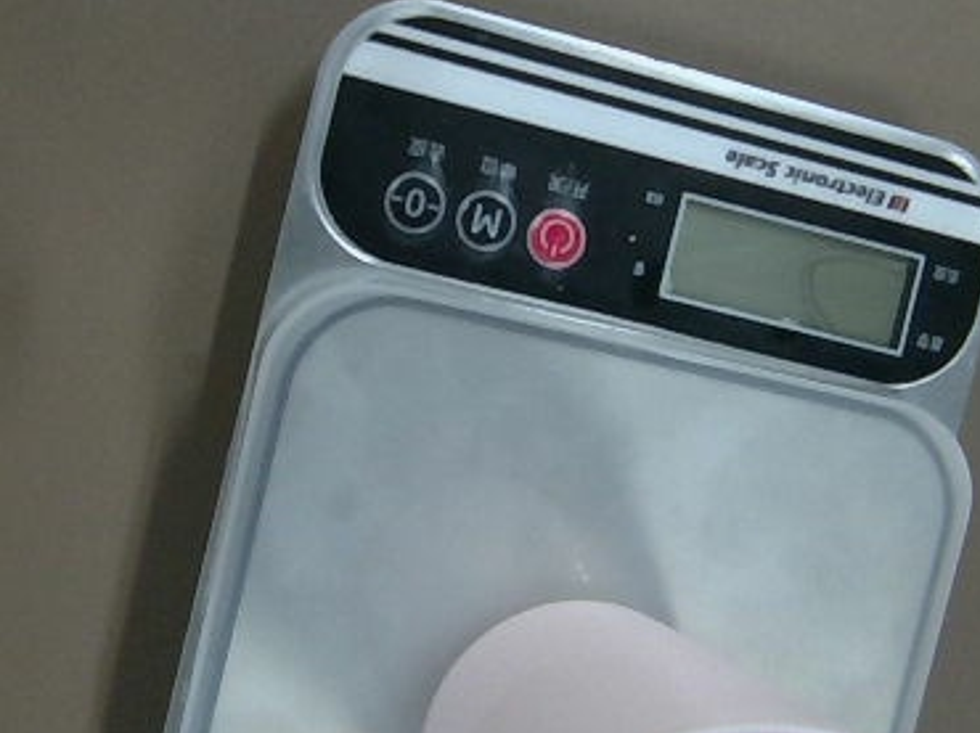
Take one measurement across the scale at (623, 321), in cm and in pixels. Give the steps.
Real size ≈ 14.5 cm
Edges: (235, 452), (941, 617)
Size in the image = sqrt((941 - 235)^2 + (617 - 452)^2) = 725 px
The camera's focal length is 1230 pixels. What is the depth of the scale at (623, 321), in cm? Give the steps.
Depth = focal length * real size / size in the image = 1230 * 14.5 / 725 = 24.6 cm
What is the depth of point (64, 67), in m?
0.248
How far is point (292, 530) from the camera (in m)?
0.225
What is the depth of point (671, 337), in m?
0.235
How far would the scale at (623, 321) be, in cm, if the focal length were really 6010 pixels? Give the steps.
Depth = focal length * real size / size in the image = 6010 * 14.5 / 725 = 120.2 cm
